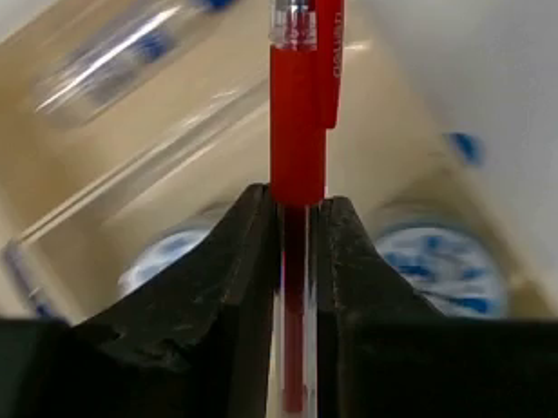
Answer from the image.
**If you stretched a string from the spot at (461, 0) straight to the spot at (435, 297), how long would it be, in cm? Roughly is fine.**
15 centimeters.

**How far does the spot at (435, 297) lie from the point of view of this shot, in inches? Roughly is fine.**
11 inches.

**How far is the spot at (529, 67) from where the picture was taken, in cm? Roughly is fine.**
33 centimeters.

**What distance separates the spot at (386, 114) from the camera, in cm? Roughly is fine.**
34 centimeters.

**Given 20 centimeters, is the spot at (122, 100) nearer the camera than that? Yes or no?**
No.

